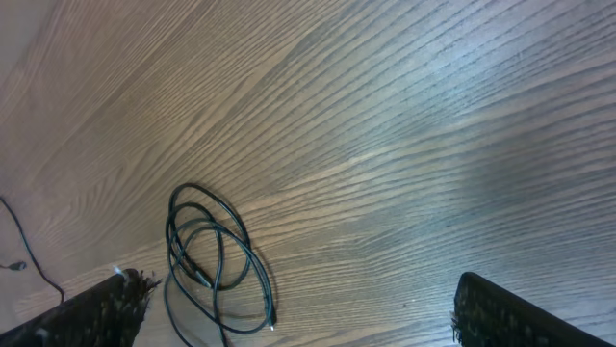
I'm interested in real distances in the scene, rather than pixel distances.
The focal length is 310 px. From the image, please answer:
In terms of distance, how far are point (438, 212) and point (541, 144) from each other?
87 millimetres

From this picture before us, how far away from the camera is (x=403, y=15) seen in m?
0.242

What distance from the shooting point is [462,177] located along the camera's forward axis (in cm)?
24.5

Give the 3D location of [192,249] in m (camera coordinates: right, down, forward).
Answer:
(-0.149, 0.102, 0.413)

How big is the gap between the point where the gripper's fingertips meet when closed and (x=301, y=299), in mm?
271

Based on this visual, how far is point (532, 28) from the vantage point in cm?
20.7

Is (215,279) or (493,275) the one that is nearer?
(493,275)

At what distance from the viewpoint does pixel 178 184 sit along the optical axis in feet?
1.315

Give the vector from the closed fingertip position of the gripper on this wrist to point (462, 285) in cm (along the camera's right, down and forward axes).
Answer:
(4.7, -0.1, -0.2)

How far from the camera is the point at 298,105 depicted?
299 millimetres

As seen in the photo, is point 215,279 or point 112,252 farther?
point 112,252

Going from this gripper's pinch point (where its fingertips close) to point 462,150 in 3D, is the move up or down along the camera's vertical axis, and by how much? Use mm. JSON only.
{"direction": "up", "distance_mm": 51}

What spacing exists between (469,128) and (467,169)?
0.031 meters

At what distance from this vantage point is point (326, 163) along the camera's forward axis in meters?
0.297

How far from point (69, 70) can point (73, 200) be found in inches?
8.57

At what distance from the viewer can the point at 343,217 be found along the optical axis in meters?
0.301

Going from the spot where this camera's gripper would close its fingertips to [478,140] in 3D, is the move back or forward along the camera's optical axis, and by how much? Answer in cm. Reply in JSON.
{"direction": "forward", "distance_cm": 14.0}

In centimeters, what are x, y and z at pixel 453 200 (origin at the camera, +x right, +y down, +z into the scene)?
(12.0, 2.3, 25.1)

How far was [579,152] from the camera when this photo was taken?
0.684 ft

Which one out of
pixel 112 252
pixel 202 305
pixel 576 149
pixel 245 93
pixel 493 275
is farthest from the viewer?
pixel 112 252

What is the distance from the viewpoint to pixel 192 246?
1.349ft

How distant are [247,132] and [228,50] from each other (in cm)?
8.7

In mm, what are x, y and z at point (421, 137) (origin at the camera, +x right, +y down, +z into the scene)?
(94, -28, 254)

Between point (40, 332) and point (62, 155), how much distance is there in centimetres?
59.4

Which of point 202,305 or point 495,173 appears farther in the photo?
point 202,305

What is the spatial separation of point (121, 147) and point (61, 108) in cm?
15.7

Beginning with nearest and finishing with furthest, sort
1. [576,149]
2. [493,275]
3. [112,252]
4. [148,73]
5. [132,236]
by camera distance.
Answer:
1. [576,149]
2. [493,275]
3. [148,73]
4. [132,236]
5. [112,252]
